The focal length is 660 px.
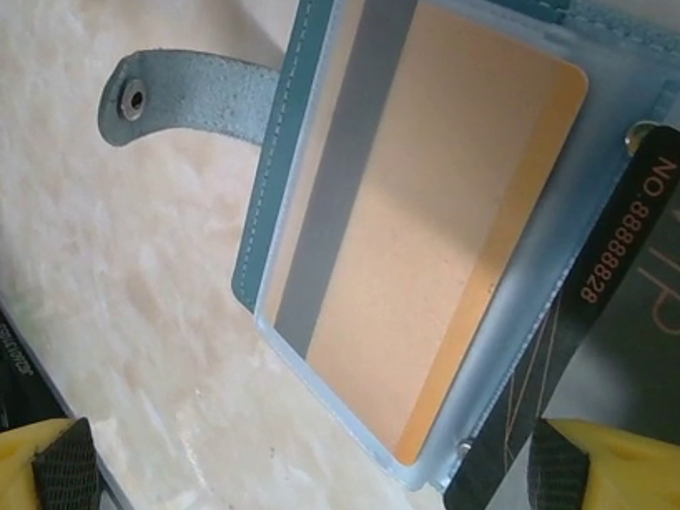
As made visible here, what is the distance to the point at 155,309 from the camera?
0.234 metres

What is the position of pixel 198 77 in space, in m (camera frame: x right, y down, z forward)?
(-0.034, -0.043, 0.153)

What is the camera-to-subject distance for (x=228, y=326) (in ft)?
0.662

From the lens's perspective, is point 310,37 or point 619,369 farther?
point 310,37

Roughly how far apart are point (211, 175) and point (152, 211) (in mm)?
41

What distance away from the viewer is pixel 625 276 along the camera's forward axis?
0.097 m

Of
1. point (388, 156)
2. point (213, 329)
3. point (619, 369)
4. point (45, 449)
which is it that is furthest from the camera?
point (213, 329)

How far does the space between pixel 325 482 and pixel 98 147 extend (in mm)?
147

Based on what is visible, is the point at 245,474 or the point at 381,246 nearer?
the point at 381,246

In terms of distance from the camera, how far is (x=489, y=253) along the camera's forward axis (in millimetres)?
115

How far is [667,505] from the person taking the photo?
0.069 meters

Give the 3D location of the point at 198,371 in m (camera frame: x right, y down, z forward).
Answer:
(-0.047, 0.039, 0.219)

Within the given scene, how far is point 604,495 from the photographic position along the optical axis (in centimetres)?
7.6

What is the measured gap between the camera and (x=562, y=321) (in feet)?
0.351

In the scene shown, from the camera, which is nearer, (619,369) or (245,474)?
(619,369)

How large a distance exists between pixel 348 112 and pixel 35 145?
0.692 ft

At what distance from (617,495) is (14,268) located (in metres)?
0.335

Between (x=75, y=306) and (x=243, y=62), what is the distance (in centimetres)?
17.2

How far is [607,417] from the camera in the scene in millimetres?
104

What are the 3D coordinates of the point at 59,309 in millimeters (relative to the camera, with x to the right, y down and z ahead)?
(-131, 26, 301)

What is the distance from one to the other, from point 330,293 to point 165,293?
99 mm

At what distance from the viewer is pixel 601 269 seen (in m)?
0.100

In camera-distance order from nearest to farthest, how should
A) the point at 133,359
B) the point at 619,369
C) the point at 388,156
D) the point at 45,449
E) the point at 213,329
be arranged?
1. the point at 45,449
2. the point at 619,369
3. the point at 388,156
4. the point at 213,329
5. the point at 133,359
